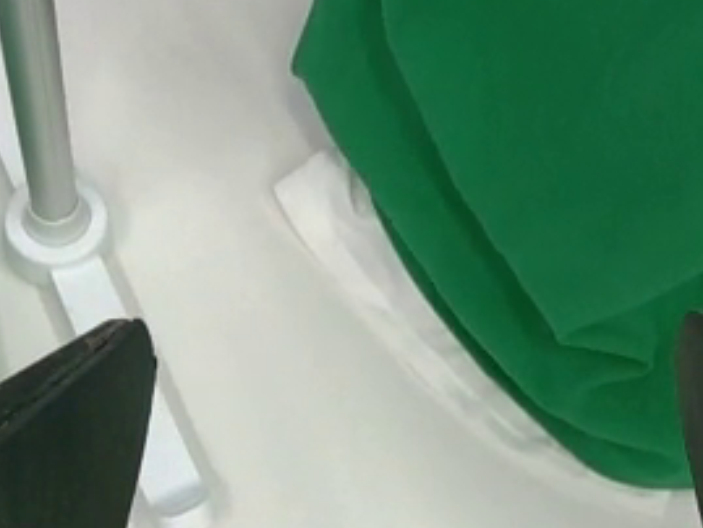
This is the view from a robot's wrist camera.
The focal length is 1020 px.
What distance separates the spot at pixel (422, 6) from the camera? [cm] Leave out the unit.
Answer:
48.1
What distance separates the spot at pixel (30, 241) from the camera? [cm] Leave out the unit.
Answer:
55.8
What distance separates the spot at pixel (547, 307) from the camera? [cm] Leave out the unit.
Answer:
53.0
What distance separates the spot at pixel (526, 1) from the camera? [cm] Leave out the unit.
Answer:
45.1
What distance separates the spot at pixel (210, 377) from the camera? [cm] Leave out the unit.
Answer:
57.3
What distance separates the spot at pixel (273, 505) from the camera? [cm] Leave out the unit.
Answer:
54.9
